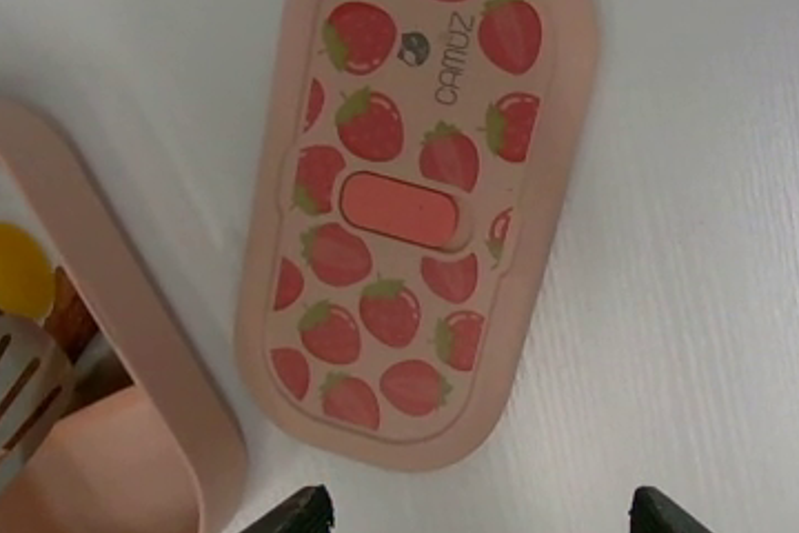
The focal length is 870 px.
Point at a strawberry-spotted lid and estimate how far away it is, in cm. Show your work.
Position in the image: (438, 49)
Opposite edges: (265, 144), (555, 219)
Apparent span = sqrt((555 - 265)^2 + (219 - 144)^2) = 300 px
Real span: about 10.2 cm
Depth = focal length * real span / apparent span = 870 * 10.2 / 300 = 29.6 cm
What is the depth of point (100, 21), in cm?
29.9
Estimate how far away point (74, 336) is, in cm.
31.7
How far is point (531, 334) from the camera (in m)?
0.305
